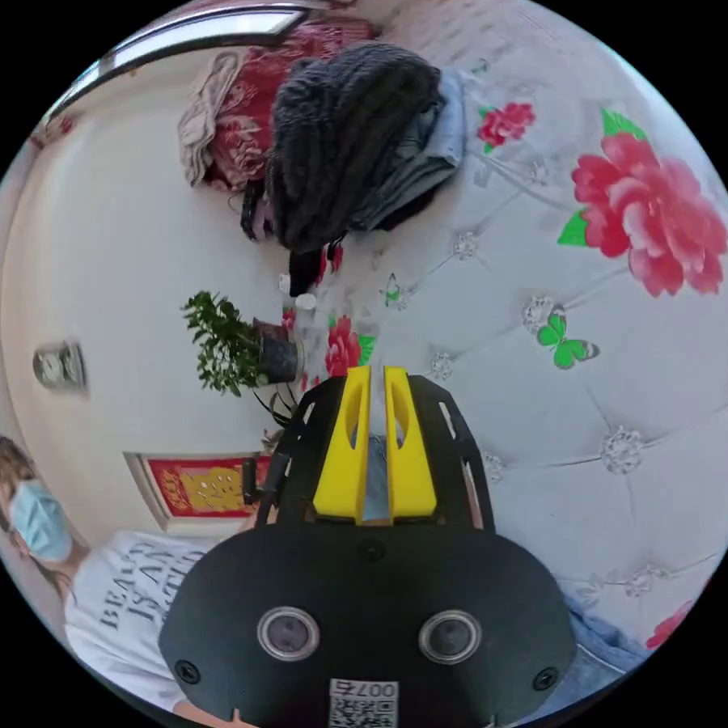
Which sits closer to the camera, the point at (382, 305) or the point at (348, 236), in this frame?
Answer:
the point at (382, 305)
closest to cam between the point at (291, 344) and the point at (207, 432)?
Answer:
the point at (291, 344)
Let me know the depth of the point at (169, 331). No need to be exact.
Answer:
990 mm
